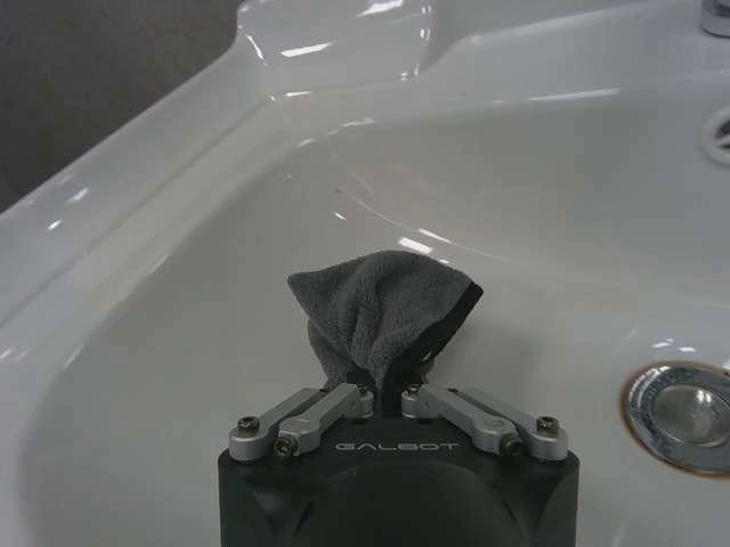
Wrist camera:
How far from the camera would you say the spot at (690,84) is?
Answer:
Approximately 20.2 cm
am i right that the towel @ (382,312) is further from camera than the spot at (584,164)
Return a boolean.
Answer:
False
Distance from camera: which is greater, the spot at (511,334) or the round drain @ (682,411)?
Answer:
The spot at (511,334)
Could you estimate how far the spot at (454,31) is from the camera?
Answer:
Approximately 31.1 cm
Judging from the image, how far is the spot at (690,84) from the towel @ (382,312)?
Answer:
Approximately 17.5 cm
How far back from the lens is the spot at (633,223)?
Answer:
Approximately 24.0 cm
The spot at (665,260) is how far from the camera?
Answer:
Approximately 23.9 cm
